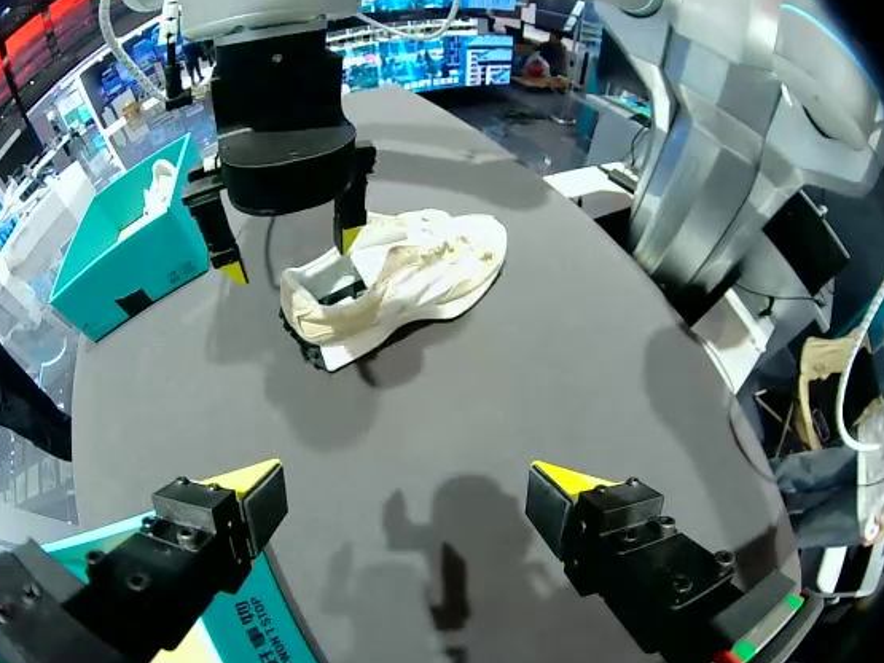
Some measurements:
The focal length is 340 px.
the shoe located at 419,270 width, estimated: 0.128 m
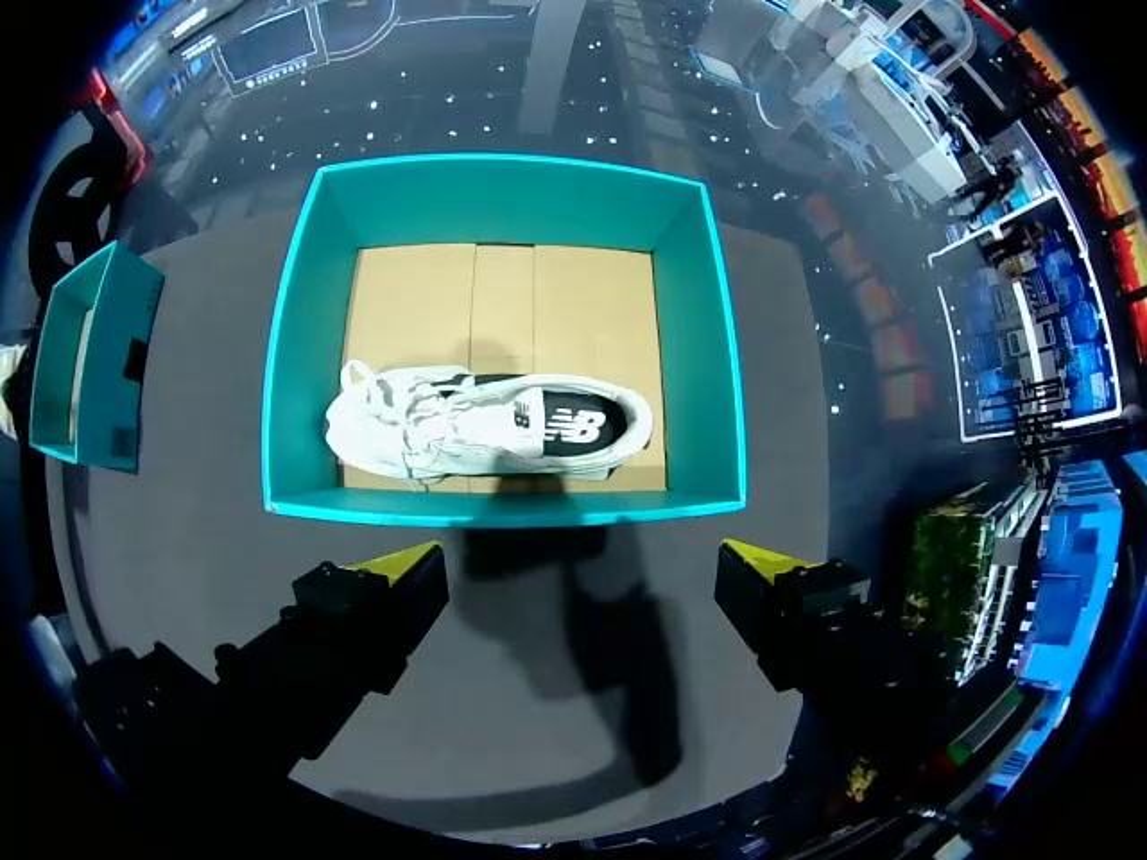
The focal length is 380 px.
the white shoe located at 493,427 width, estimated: 0.074 m
